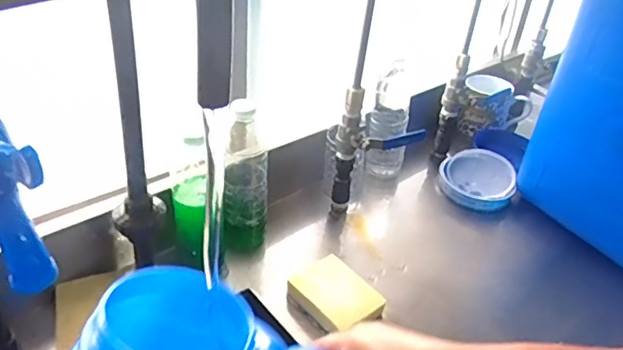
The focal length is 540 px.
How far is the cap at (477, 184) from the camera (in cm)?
87.9
